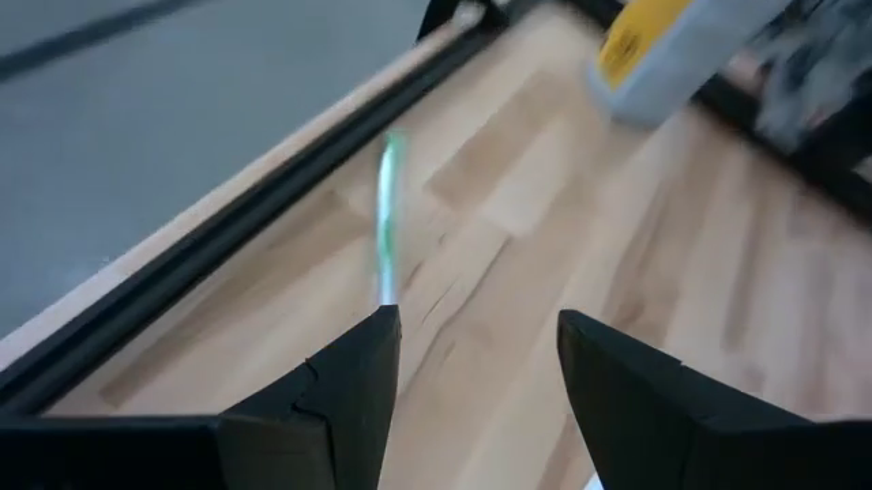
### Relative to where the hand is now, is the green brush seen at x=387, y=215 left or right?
Left

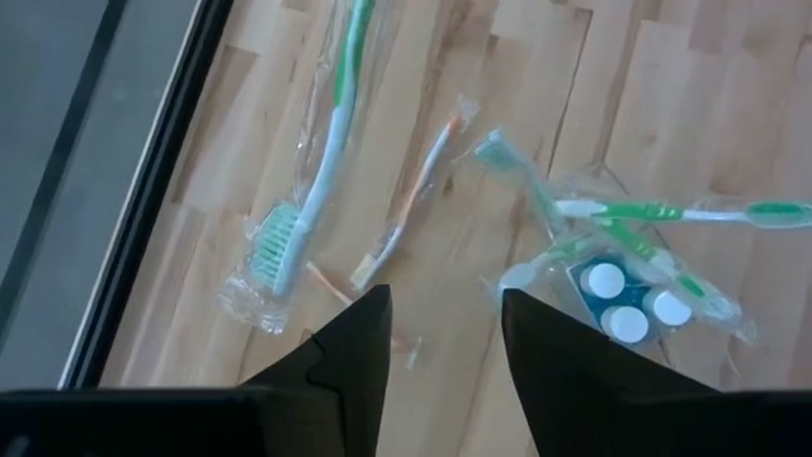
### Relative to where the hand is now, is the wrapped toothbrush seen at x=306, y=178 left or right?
Left

